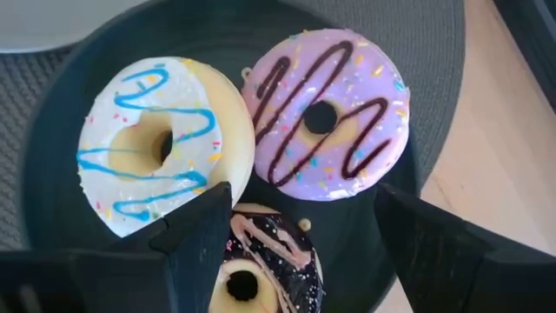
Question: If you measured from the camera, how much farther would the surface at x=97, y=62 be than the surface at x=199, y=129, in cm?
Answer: From the camera, the surface at x=97, y=62 is more distant than the surface at x=199, y=129 by 2.1 centimeters.

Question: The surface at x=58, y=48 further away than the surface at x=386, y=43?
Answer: no

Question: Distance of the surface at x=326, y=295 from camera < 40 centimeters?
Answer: yes

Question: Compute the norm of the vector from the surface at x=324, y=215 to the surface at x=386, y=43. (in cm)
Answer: A string stretched from the surface at x=324, y=215 to the surface at x=386, y=43 would measure 11.1 centimeters.

